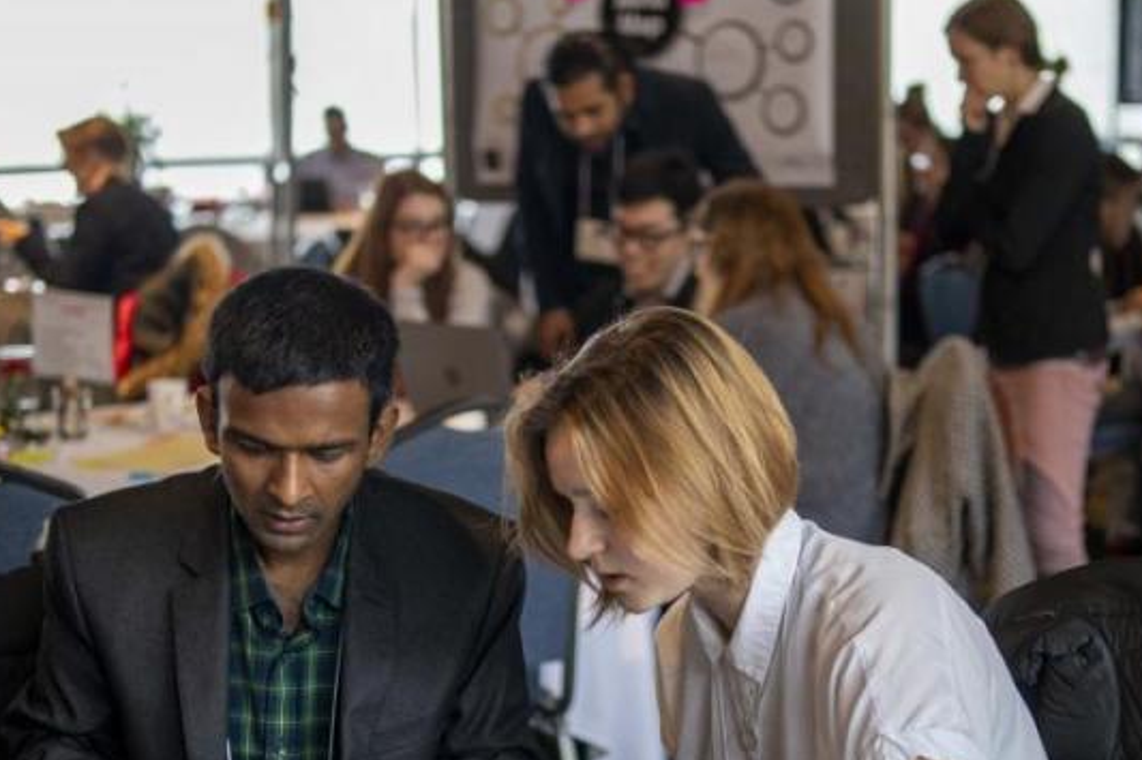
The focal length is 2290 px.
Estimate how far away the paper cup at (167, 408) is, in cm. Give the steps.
Endpoints: (169, 378), (169, 432)
True size ≈ 11.8 cm
Apparent size = 432 - 378 = 54 px
Distance from the camera = focal length * true size / apparent size = 2290 * 11.8 / 54 = 500.4 cm
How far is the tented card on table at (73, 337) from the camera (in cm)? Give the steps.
Endpoints: (72, 291), (72, 379)
True size ≈ 19.8 cm
Apparent size = 379 - 291 = 88 px
Distance from the camera = focal length * true size / apparent size = 2290 * 19.8 / 88 = 515.2 cm
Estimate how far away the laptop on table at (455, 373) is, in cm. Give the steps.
Endpoints: (399, 367), (513, 367)
True size ≈ 27.3 cm
Apparent size = 513 - 399 = 114 px
Distance from the camera = focal length * true size / apparent size = 2290 * 27.3 / 114 = 548.4 cm
